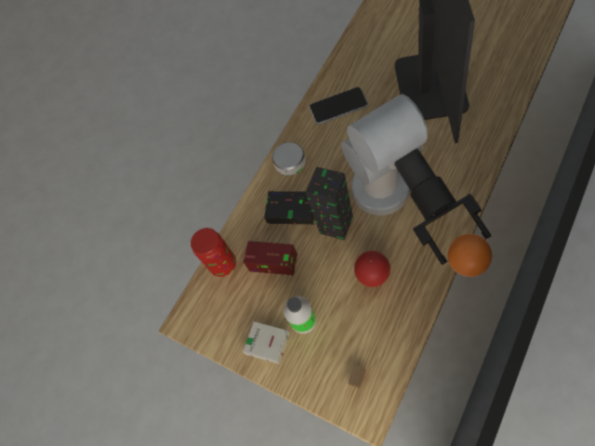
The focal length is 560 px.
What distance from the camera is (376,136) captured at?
105.0cm

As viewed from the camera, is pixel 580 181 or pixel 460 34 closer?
pixel 580 181

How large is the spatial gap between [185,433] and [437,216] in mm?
1241

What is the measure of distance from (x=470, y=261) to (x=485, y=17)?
0.883 metres

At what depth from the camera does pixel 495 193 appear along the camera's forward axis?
2.052 metres

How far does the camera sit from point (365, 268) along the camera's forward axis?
3.994 ft

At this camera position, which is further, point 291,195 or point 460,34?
point 291,195

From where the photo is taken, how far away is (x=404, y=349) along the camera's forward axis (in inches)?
47.12

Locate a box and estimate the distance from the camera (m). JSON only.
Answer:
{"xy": [288, 208], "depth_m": 1.365}

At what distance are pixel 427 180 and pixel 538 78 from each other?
0.601 meters

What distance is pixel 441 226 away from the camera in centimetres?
130.9

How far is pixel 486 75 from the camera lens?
4.848 feet

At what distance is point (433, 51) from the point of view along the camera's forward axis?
52.59 inches

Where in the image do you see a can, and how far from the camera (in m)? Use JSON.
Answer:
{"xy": [288, 158], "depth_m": 1.430}

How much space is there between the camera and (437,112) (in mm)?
1441

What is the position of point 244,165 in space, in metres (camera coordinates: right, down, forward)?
(-0.221, -0.237, 2.311)

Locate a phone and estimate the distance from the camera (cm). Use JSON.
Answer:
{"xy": [338, 105], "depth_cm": 151.0}

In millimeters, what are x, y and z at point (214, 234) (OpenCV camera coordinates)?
(-185, 26, 1248)

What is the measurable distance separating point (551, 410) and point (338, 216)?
40.62 inches

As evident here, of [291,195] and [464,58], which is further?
[291,195]
